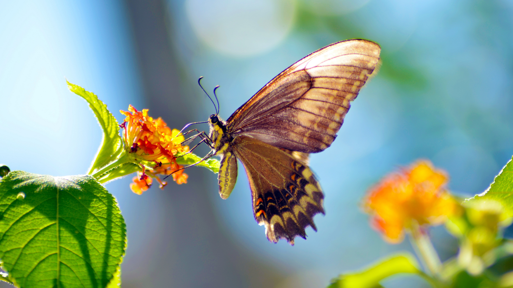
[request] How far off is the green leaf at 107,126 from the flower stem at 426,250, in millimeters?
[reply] 109
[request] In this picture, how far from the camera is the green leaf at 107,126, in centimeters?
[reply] 12.2
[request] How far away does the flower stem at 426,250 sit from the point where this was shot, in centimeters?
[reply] 13.6
